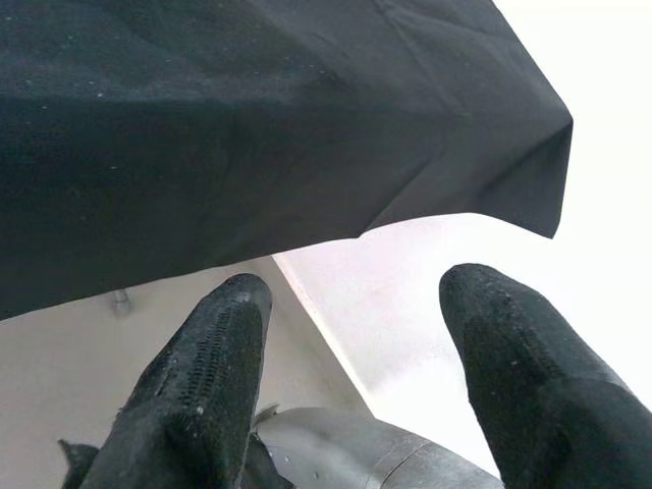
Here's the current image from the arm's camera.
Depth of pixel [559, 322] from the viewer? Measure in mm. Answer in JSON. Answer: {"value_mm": 70}
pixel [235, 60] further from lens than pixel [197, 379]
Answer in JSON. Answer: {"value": true}
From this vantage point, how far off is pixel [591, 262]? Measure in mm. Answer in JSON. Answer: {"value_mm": 480}
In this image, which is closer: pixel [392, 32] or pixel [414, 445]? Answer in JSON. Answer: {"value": "pixel [392, 32]"}
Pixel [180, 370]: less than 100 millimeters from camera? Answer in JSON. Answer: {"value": true}
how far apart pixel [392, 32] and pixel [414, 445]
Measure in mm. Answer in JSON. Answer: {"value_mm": 274}
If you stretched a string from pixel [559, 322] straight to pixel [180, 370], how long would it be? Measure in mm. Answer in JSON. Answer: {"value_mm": 63}
